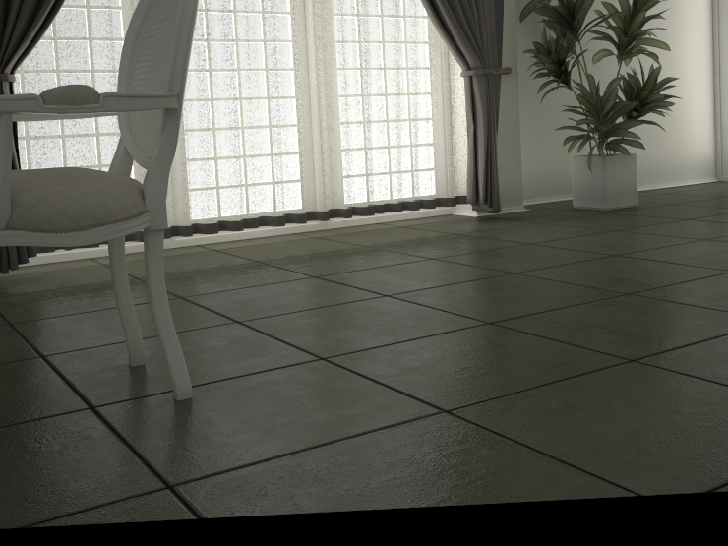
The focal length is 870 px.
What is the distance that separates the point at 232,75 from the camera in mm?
4644

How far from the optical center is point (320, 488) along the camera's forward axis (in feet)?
5.19

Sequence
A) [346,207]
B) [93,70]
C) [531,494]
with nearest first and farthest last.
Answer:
1. [531,494]
2. [93,70]
3. [346,207]

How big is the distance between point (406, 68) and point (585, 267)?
2.16 meters

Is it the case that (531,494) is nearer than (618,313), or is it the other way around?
(531,494)

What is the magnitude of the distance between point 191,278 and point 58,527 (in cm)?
221

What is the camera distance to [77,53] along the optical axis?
14.1 feet

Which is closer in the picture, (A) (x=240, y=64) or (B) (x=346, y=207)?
(A) (x=240, y=64)

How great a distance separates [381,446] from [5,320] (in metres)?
1.99

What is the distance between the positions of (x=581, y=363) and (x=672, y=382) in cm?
26

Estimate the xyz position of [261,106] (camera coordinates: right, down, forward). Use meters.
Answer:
(-0.58, -0.93, 4.83)

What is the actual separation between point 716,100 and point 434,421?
632cm

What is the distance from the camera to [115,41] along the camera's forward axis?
14.5ft

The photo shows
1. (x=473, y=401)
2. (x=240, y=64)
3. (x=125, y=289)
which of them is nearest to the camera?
(x=473, y=401)

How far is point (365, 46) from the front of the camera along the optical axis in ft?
16.5

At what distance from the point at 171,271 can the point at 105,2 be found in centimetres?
139

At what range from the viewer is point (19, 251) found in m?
4.02

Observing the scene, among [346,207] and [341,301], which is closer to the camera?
[341,301]

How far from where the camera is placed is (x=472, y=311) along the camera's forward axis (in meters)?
2.90

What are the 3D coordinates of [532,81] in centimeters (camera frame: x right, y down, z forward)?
(123, -140, 620)

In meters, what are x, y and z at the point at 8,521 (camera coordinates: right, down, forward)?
(-0.59, 0.41, 1.54)

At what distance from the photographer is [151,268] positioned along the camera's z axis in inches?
82.5

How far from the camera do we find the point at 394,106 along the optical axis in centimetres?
519
